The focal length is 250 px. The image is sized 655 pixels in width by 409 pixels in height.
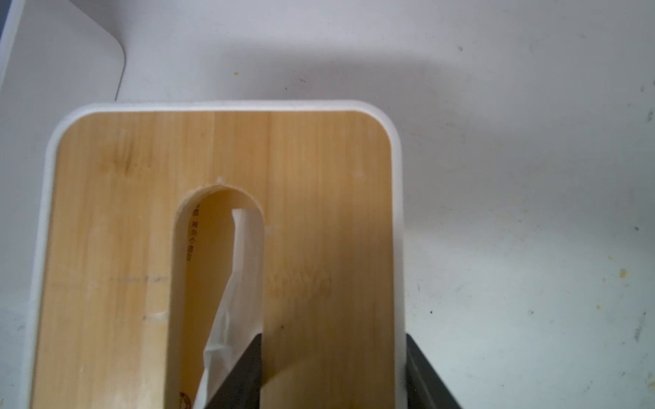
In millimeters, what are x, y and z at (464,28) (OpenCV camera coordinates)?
(101, -121, 183)

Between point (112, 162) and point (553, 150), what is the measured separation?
10.39 inches

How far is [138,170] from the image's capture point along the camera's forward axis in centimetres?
8.7

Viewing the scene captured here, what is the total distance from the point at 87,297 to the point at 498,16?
0.921 ft

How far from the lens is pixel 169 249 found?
0.09 meters

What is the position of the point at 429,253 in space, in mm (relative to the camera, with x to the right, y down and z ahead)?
(74, 34, 180)

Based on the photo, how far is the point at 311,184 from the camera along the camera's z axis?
0.08 meters

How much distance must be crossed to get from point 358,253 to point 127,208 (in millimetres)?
80

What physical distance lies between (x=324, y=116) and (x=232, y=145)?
0.110ft

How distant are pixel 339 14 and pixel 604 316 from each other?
288 mm

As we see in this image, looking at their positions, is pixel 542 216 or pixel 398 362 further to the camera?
pixel 542 216

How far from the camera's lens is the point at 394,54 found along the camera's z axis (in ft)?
0.59

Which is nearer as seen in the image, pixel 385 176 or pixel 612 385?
pixel 385 176

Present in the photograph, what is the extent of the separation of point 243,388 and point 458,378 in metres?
0.18

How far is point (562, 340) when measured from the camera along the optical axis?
0.598 feet

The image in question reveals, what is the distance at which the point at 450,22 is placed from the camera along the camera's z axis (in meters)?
0.18

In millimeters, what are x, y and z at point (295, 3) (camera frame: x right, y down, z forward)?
(-23, -135, 179)

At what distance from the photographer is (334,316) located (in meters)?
0.07

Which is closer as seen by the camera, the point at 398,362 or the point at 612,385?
the point at 398,362

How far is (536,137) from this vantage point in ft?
0.60

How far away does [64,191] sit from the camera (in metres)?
0.09
